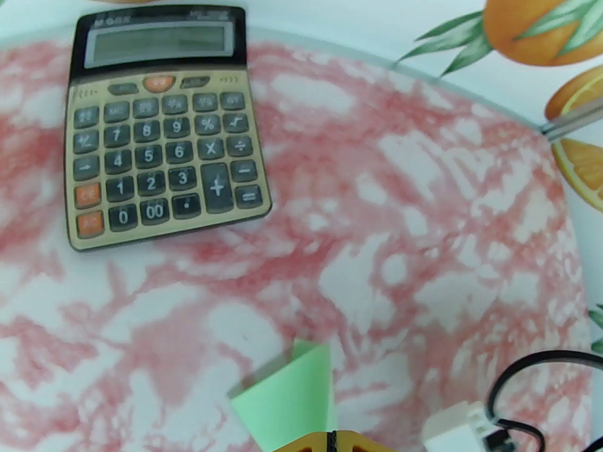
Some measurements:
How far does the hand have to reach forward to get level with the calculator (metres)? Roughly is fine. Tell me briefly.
Still 0.17 meters.

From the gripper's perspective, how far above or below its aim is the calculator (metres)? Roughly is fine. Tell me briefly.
0.07 meters up in the tool frame.

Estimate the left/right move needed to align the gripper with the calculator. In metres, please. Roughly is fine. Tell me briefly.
Around 0.10 meters to the left.

